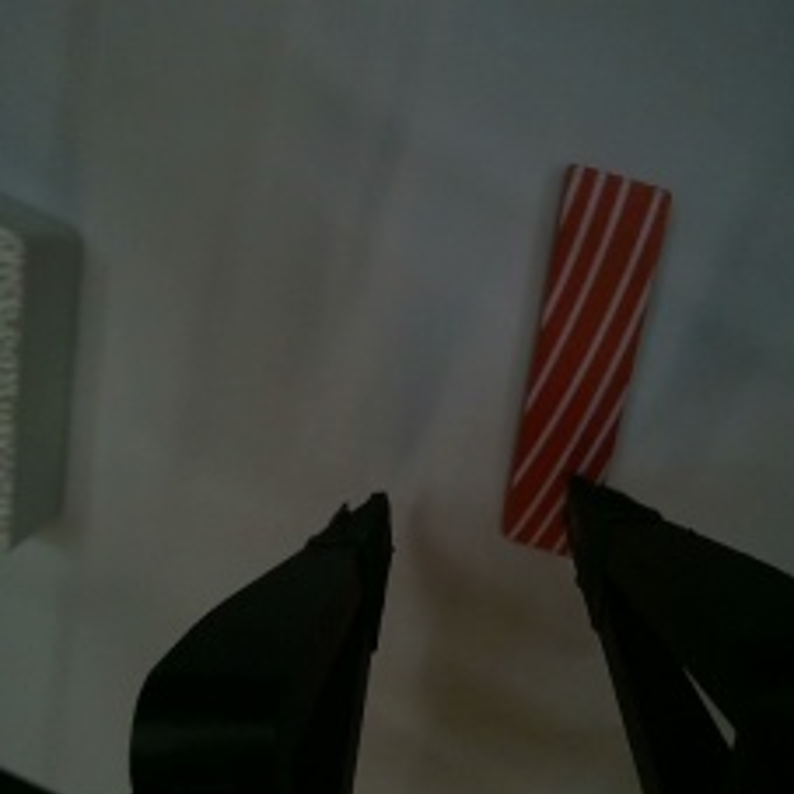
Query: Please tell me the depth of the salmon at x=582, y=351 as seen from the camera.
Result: about 14.4 centimeters
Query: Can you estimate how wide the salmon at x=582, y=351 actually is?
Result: about 2.5 centimeters
